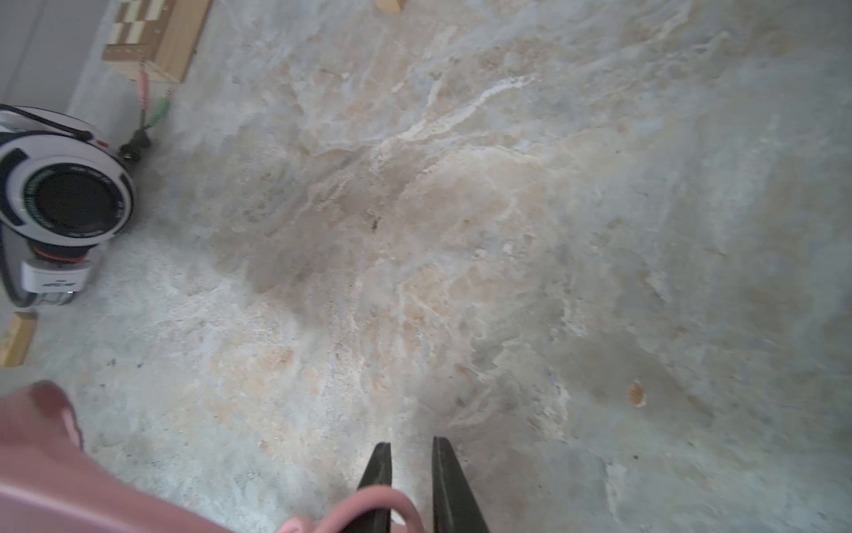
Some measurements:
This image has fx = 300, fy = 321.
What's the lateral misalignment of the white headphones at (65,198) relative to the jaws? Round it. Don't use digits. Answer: thirty-two centimetres to the left
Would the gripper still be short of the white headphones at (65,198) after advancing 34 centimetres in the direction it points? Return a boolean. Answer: false
